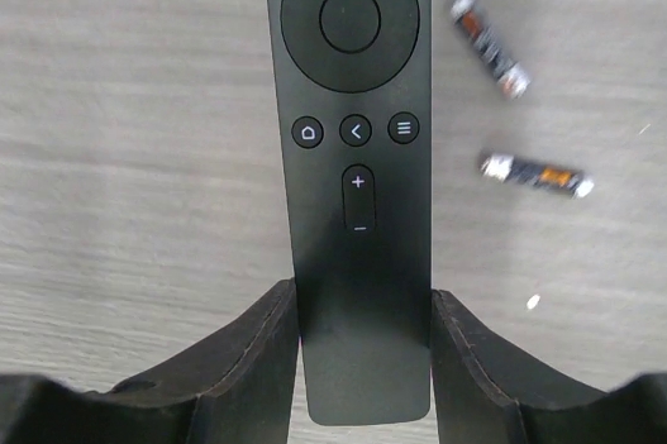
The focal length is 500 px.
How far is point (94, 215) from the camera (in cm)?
22.9
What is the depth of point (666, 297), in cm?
21.0
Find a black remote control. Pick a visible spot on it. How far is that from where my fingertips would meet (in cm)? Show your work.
Where the fingertips would meet: at (364, 300), depth ≈ 14.9 cm
Black remote control: at (348, 0), depth ≈ 11.1 cm
Forward = object depth - fingertip depth = 11.1 - 14.9 = -3.8 cm
Right of the fingertips ≈ -0.3 cm
Down from the fingertips ≈ -7.2 cm
Distance = √(forward² + right² + down²) = √((-3.8)² + (-0.3)² + (-7.2)²) = 8.1 cm
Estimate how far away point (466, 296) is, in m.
0.22
